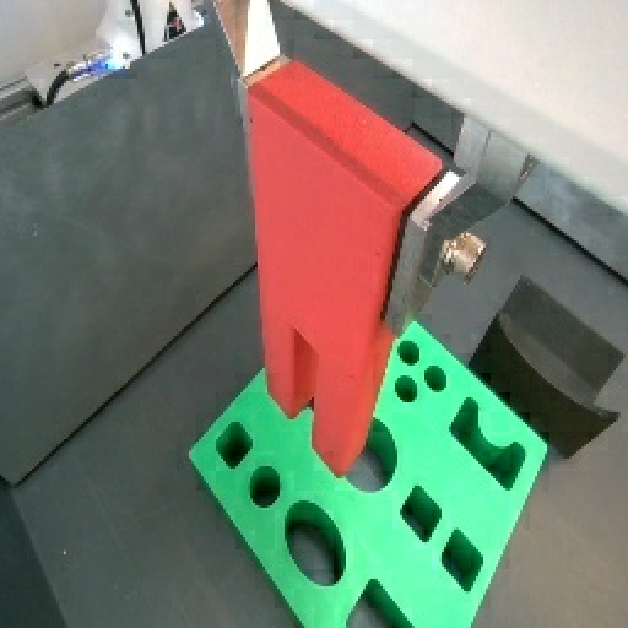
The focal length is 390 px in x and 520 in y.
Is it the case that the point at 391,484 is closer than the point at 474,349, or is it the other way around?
the point at 391,484

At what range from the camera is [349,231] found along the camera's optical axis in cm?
12.2

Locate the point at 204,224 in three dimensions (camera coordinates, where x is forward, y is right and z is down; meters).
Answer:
(0.438, -0.116, -0.079)

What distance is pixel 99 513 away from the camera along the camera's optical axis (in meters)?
0.347

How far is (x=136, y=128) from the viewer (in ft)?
1.282

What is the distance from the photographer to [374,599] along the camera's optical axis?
320mm

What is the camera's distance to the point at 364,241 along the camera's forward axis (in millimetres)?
119

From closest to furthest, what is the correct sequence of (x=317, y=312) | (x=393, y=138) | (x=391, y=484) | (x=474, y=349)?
(x=393, y=138)
(x=317, y=312)
(x=391, y=484)
(x=474, y=349)

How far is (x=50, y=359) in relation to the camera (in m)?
0.356

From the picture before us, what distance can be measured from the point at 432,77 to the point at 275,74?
74 mm

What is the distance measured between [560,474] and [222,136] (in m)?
0.449

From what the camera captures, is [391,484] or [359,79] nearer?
[391,484]

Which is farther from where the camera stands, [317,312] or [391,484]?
[391,484]

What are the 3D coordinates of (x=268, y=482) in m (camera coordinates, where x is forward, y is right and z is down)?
(0.342, -0.034, 0.110)

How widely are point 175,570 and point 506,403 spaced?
13.80 inches

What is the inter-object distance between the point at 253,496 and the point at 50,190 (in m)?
0.281

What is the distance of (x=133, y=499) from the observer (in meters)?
0.354

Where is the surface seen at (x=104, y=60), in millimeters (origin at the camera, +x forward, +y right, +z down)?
(636, -338, -322)

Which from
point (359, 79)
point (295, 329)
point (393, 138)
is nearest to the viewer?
point (393, 138)

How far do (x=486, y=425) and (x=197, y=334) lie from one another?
1.006 ft

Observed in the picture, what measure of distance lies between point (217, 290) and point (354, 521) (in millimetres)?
251

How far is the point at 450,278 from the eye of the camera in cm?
48.5

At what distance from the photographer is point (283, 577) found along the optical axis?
286 mm
